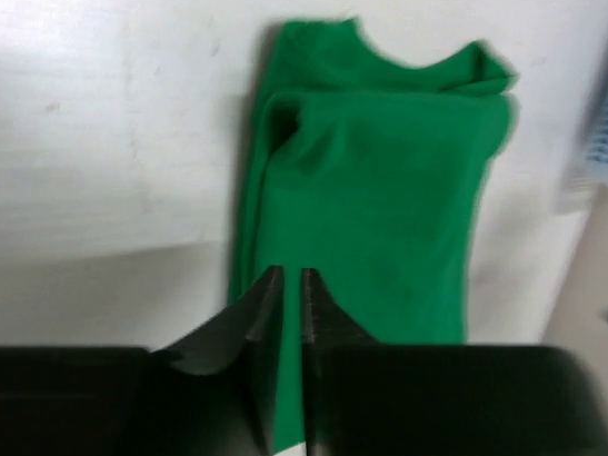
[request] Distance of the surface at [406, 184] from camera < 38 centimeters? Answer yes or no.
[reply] yes
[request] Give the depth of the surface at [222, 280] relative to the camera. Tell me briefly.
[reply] It's roughly 19.4 centimeters from the lens.
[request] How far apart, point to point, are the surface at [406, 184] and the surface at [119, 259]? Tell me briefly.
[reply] The distance is about 13.6 centimeters.
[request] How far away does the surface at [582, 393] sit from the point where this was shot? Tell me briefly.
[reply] About 3.2 centimeters from the camera.
